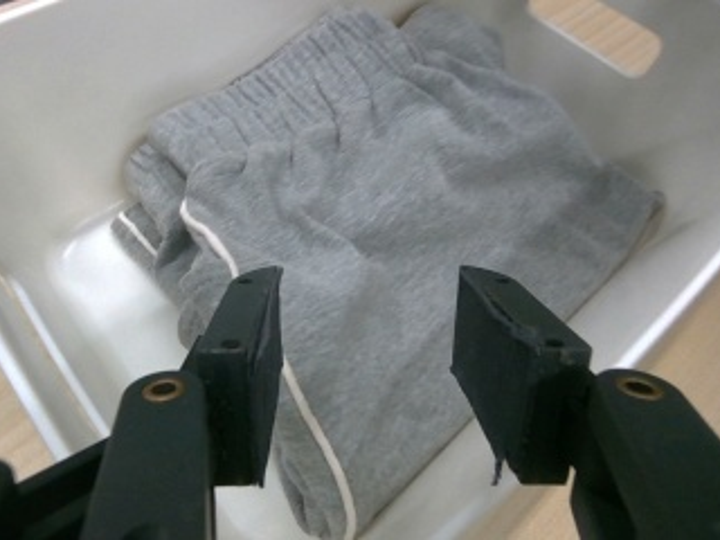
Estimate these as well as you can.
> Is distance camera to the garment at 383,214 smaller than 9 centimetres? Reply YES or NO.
NO.
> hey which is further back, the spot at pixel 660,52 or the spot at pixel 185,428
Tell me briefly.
The spot at pixel 660,52, by depth.
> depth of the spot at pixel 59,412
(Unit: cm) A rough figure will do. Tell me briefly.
Depth: 10 centimetres.
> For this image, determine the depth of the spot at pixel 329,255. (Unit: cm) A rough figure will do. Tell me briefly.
The spot at pixel 329,255 sits about 18 centimetres away.
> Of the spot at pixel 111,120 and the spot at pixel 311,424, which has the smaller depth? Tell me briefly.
It looks like the spot at pixel 311,424 is nearer.
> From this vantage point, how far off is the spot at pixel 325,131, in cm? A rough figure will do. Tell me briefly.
21 centimetres, roughly.
